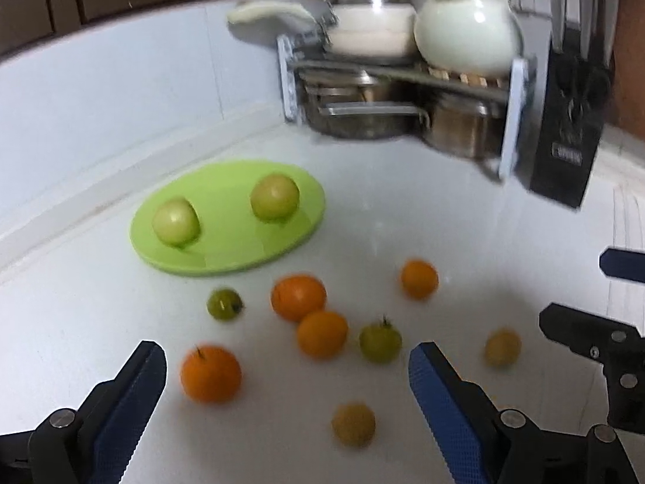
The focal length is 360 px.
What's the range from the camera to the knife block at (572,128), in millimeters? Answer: 321 mm
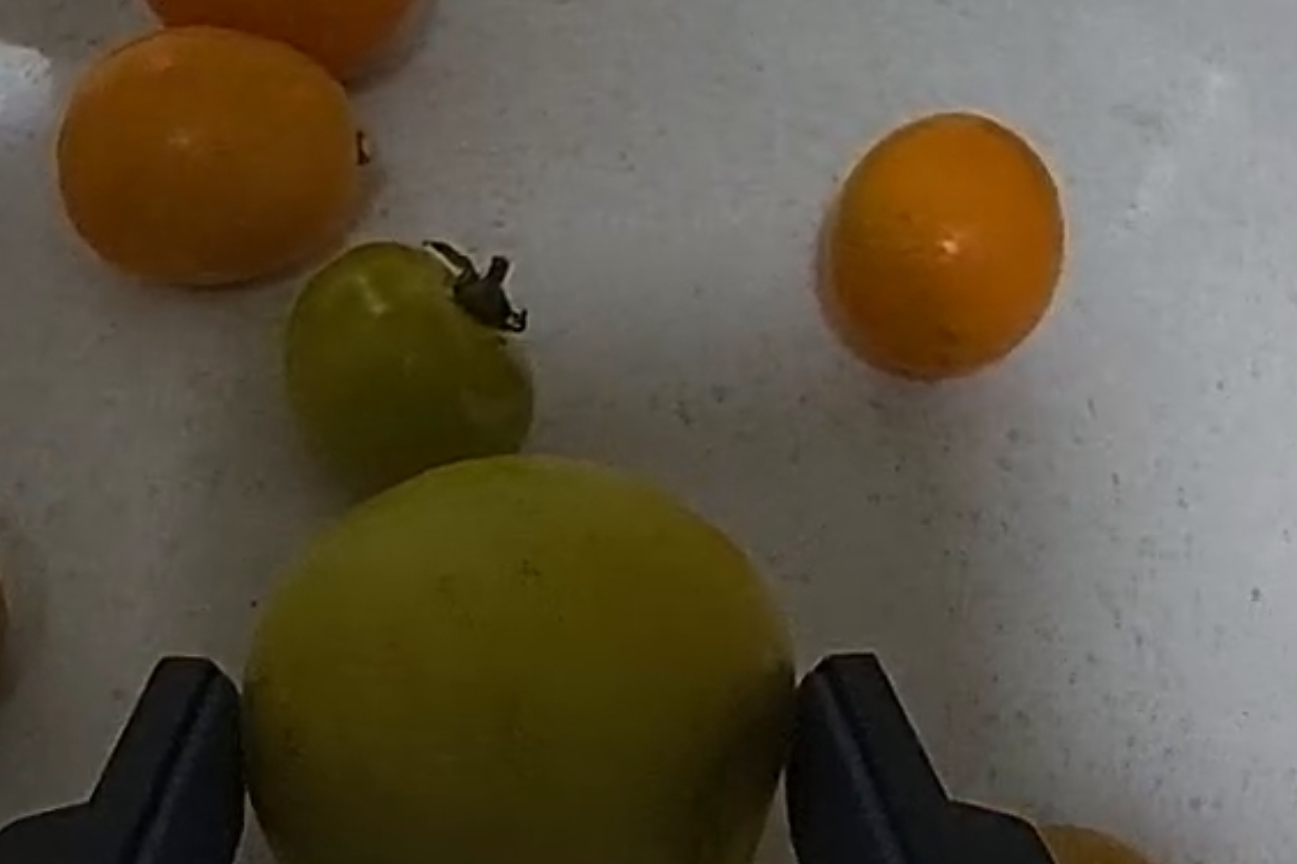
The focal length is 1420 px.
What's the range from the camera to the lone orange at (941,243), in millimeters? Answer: 168 mm
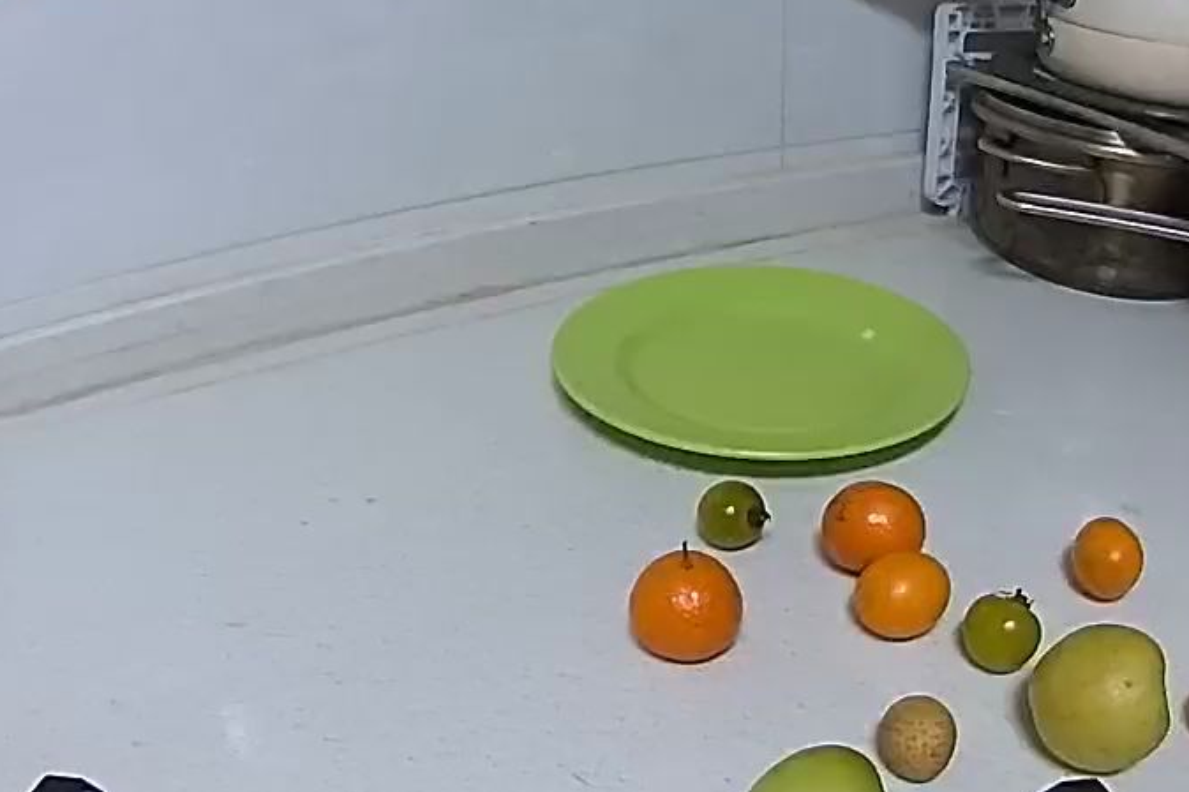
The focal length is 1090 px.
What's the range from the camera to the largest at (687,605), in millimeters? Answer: 385 mm
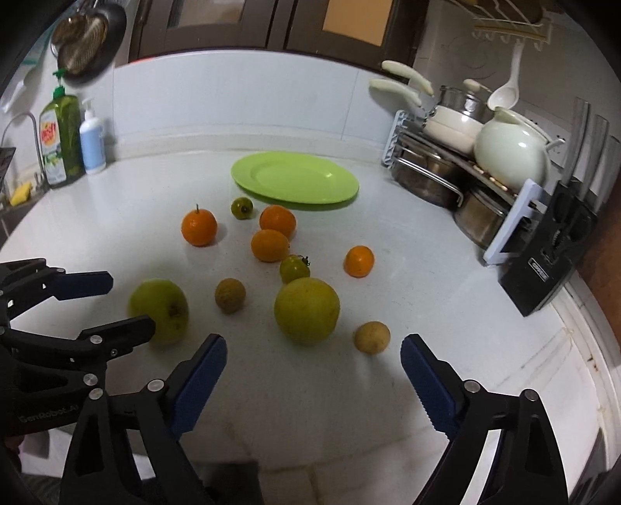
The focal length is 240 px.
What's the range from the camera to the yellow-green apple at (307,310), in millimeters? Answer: 161 mm
